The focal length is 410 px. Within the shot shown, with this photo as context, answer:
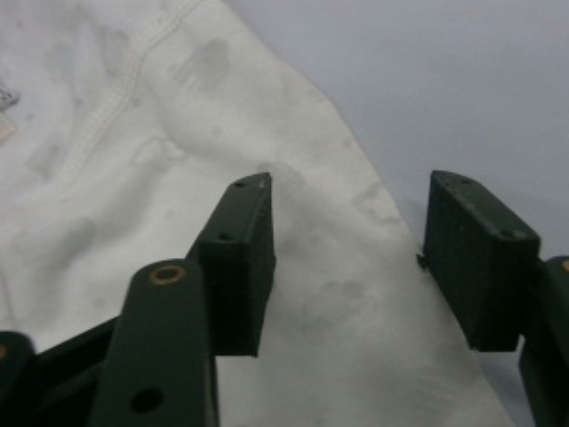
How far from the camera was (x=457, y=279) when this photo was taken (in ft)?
0.253

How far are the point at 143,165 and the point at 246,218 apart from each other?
0.061 metres

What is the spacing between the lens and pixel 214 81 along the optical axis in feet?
0.448

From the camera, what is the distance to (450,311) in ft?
0.312

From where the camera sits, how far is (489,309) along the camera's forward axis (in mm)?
68

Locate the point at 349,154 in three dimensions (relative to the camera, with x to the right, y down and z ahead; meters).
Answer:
(0.019, -0.017, 0.117)

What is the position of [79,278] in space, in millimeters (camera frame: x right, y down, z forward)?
(-56, 18, 116)

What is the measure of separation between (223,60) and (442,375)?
116mm

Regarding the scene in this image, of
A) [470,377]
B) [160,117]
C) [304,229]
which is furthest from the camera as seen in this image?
[160,117]

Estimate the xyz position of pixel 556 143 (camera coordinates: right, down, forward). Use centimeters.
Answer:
(7.7, -2.0, 10.8)

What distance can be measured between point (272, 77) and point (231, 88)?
0.014 metres

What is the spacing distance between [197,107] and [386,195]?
0.219 feet

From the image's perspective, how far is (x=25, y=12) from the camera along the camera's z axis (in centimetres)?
16.3

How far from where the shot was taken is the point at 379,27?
135 mm

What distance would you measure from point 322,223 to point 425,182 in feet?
0.101

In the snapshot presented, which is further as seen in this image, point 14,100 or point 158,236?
point 14,100

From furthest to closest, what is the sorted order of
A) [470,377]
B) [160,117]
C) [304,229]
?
[160,117]
[304,229]
[470,377]

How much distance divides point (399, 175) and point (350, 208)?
0.017m

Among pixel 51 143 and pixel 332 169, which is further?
pixel 51 143

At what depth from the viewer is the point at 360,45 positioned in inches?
5.26

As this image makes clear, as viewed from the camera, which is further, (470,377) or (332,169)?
(332,169)

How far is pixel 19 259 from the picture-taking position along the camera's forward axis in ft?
0.399

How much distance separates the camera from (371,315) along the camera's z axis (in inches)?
3.86
